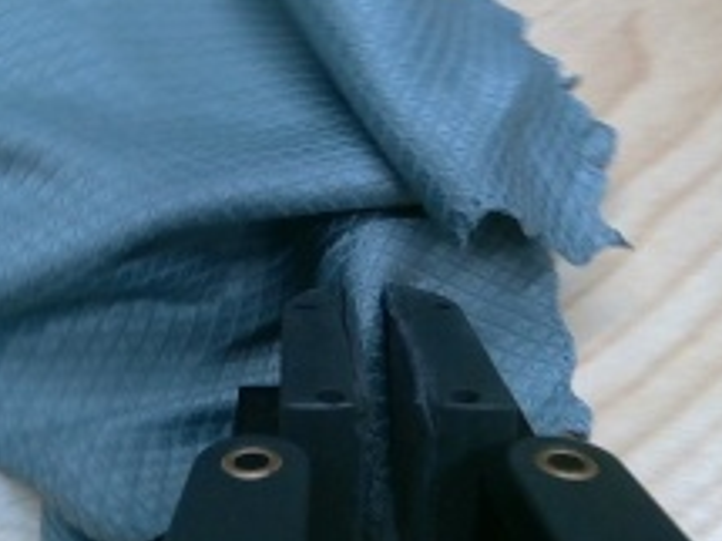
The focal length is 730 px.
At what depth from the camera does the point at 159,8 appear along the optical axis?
13.0 cm

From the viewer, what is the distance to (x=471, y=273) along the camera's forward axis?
107 millimetres

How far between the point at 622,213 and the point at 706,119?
31mm

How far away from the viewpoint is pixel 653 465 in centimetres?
11.5

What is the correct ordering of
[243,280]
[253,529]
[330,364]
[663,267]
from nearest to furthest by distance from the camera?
[253,529], [330,364], [243,280], [663,267]

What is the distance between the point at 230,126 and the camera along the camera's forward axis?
11.1 cm

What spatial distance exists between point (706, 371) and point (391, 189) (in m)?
0.063

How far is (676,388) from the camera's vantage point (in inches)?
4.83

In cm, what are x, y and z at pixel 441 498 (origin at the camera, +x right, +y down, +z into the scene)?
(0.8, 2.4, 7.6)

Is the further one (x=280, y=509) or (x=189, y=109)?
(x=189, y=109)

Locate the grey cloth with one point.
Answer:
[136, 189]

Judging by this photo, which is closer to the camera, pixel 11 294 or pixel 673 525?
pixel 673 525

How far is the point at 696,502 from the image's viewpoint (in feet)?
0.372

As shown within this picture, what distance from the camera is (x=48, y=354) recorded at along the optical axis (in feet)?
0.304

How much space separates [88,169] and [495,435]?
2.50 inches

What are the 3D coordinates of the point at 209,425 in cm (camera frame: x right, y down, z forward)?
(-2.0, 2.0, 9.4)

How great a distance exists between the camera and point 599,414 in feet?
0.379
